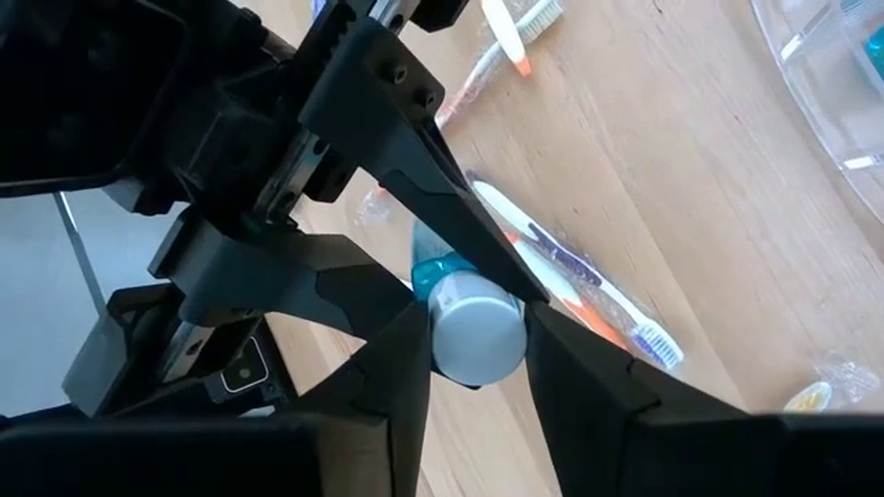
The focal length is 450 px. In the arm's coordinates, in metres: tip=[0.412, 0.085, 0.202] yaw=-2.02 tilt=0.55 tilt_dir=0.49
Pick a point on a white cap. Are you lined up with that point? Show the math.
White cap: at (479, 336)
Going straight down, the gripper lands at: (595, 260)
Error right in the picture ≈ 0.001 m
Error up in the picture ≈ -0.002 m
Picture right, in the arm's axes = (cos(yaw), sin(yaw)) = (cos(-2.02), sin(-2.02)) = (-0.434, -0.901)
Picture up, in the arm's axes = (-sin(yaw), cos(yaw)) = (0.901, -0.434)
Move = error right * picture right + error up * picture up = 0.001 * (-0.434, -0.901) + (-0.002) * (0.901, -0.434) = (-0.002, 0.000) m
Target = tip + move = (0.412, 0.085) + (-0.002, 0.000) = (0.410, 0.085) m
Length of the move = sqrt((-0.002)^2 + 0.000^2) = 0.002 m
Lined up (within 0.02 m)? 0.002 < 0.02, so yes
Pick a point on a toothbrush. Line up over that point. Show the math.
Toothbrush: at (645, 333)
Going straight down, the gripper lands at: (595, 260)
Error right in the picture ≈ 0.032 m
Error up in the picture ≈ -0.045 m
Picture right, in the arm's axes = (cos(yaw), sin(yaw)) = (cos(-2.02), sin(-2.02)) = (-0.434, -0.901)
Picture up, in the arm's axes = (-sin(yaw), cos(yaw)) = (0.901, -0.434)
Move = error right * picture right + error up * picture up = 0.032 * (-0.434, -0.901) + (-0.045) * (0.901, -0.434) = (-0.054, -0.009) m
Target = tip + move = (0.412, 0.085) + (-0.054, -0.009) = (0.358, 0.076) m
Length of the move = sqrt((-0.054)^2 + (-0.009)^2) = 0.055 m
Already lined up (within 0.02 m)? 0.055 >= 0.02, so no
